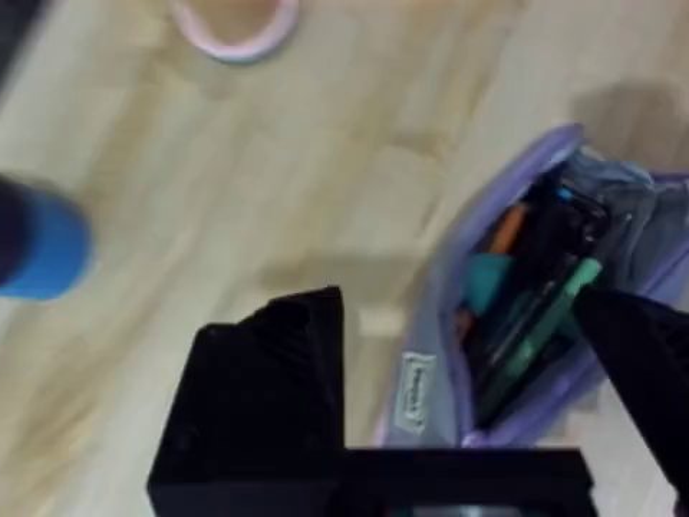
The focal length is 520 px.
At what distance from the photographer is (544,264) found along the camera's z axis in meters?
0.29

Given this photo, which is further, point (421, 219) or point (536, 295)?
point (421, 219)

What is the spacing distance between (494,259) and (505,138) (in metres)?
0.09

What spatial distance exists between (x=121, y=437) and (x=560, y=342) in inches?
11.02

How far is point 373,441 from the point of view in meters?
0.33

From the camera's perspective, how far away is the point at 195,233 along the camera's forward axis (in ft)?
1.16

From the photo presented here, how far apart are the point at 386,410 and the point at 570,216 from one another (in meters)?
0.16

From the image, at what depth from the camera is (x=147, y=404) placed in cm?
34.3

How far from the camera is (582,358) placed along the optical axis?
0.24m

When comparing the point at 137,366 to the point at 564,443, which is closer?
the point at 564,443

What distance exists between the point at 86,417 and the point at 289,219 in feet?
0.62

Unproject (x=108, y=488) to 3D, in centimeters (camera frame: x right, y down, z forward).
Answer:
(-15.4, 15.0, 33.8)

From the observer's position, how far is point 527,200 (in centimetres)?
30.7

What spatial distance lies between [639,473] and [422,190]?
8.35 inches

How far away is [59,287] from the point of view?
0.35m

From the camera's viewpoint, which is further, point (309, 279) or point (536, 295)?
point (309, 279)

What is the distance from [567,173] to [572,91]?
78 millimetres

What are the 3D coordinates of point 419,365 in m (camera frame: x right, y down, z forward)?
(0.040, 0.057, 0.277)

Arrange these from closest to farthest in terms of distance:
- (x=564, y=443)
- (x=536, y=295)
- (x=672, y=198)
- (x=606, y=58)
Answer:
(x=672, y=198)
(x=536, y=295)
(x=564, y=443)
(x=606, y=58)

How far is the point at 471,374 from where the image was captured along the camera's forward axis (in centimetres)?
28.7

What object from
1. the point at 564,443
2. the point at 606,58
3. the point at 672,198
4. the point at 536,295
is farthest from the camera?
the point at 606,58

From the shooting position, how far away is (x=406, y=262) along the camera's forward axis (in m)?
0.34

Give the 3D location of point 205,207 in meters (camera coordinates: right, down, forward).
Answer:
(-0.094, -0.035, 0.355)
